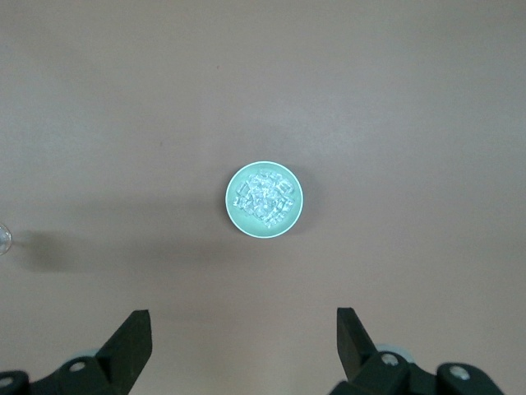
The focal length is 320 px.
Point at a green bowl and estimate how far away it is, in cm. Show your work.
Pixel: (249, 224)
Endpoints: (225, 199), (302, 199)
Span in pixels = 302 − 225 = 77 px
Real span ≈ 13.6 cm
Distance = focal length × real span ÷ span in pixels = 320 × 13.6 ÷ 77 = 56.5 cm
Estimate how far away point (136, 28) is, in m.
0.567
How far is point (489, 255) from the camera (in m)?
0.619
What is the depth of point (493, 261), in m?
0.621
